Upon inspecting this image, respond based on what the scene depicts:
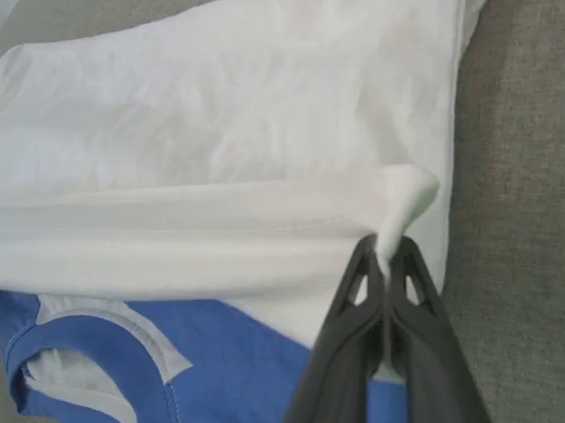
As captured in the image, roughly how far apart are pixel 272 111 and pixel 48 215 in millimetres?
114

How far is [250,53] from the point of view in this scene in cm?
21.2

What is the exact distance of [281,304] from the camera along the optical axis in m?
0.150

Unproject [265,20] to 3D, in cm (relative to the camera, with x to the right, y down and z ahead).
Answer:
(-0.8, -9.2, 21.2)

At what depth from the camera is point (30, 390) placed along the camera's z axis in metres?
0.271

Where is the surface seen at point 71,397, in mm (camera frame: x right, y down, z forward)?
(-102, 92, 243)

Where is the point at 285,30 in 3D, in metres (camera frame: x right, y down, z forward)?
(0.001, -0.084, 0.203)

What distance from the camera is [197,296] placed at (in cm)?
16.9

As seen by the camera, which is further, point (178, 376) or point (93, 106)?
point (93, 106)

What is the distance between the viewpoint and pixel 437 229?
0.428ft

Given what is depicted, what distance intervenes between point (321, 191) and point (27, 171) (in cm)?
18.3

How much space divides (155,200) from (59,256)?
60mm

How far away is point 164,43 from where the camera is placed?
0.834ft

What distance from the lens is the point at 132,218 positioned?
0.638 ft

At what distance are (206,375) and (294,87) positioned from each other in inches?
4.76

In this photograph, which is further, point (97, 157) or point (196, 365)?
point (97, 157)

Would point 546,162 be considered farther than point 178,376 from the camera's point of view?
No

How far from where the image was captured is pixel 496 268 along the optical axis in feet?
0.414

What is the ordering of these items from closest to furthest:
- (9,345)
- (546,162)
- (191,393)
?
(546,162) → (191,393) → (9,345)

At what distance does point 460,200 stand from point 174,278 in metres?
0.108

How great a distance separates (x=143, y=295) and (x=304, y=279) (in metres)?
0.076

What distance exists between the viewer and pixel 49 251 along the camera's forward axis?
219mm

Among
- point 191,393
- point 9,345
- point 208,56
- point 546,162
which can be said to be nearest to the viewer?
point 546,162
